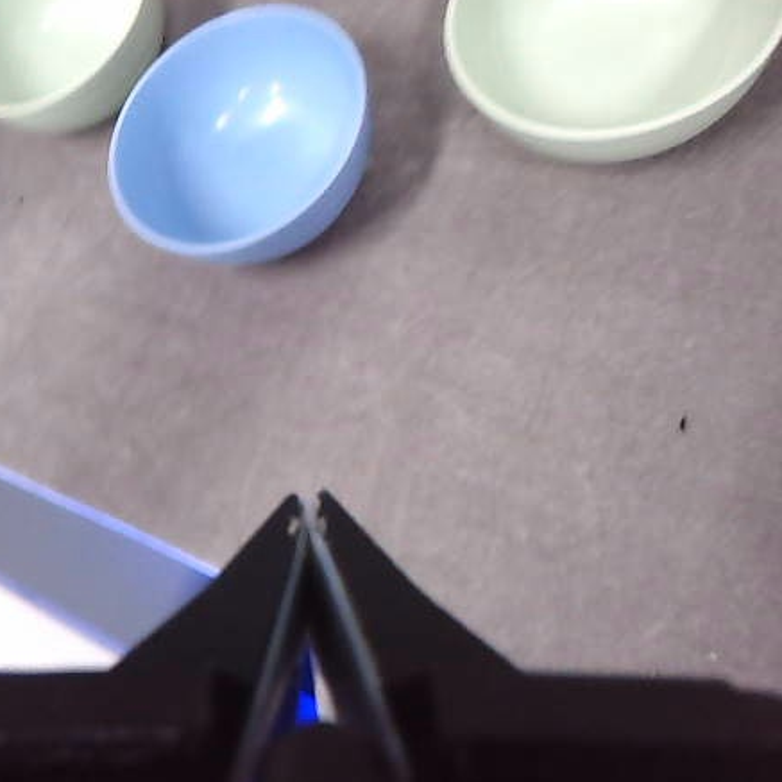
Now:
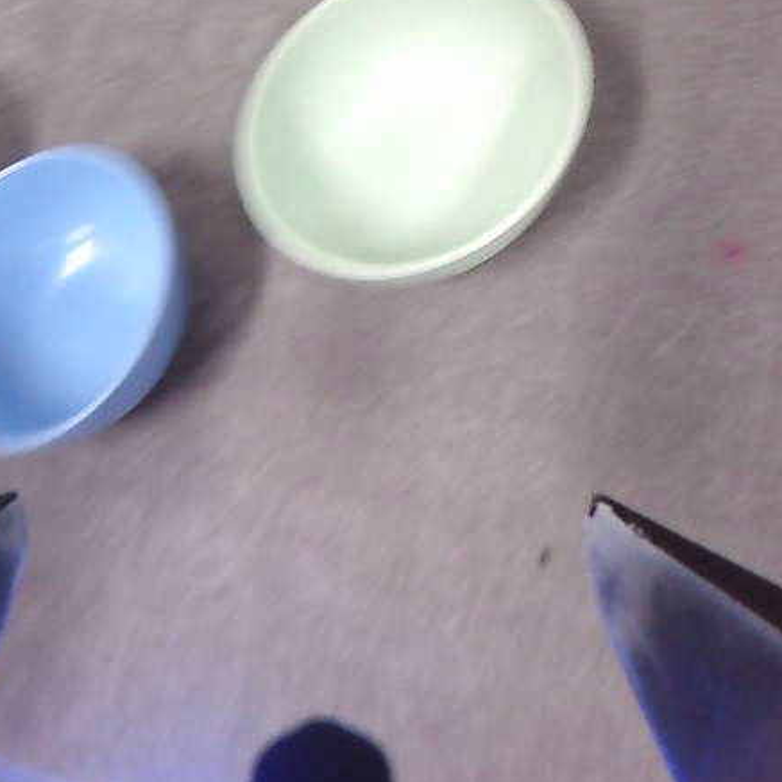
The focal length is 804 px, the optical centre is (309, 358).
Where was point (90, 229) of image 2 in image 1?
[284, 86]
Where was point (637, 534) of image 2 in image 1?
on the gripper
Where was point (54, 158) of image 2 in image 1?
[266, 14]
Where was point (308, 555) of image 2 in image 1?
[450, 395]
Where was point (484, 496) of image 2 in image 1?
[629, 363]
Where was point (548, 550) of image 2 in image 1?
[688, 417]
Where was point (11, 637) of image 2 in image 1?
[160, 432]
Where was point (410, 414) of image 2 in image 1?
[568, 285]
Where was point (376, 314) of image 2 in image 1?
[548, 194]
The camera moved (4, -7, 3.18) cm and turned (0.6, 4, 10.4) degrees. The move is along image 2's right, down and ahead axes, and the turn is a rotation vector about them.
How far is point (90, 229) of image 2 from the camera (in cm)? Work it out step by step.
Match in image 1: (284, 86)
Lens distortion: small
With the camera's turn undone = (284, 86) rotated by (-0.6, -4, -10.4) degrees = (180, 108)
Shift in y = 108 - 229 = -121 px
Pixels from centre = 108 - 358 = -250 px
Depth = (focal length * move down - pixels from centre * move ahead) / shift = (804 * (-7) - (-250) * 3.18) / (-121) = (-5628 - (-795)) / (-121) = -4833 / (-121) = 39.9 cm
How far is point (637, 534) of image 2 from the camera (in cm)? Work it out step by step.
Match in image 1: it moves with the camera, so can't triangulate
Depth by eye ~ 11.6 cm
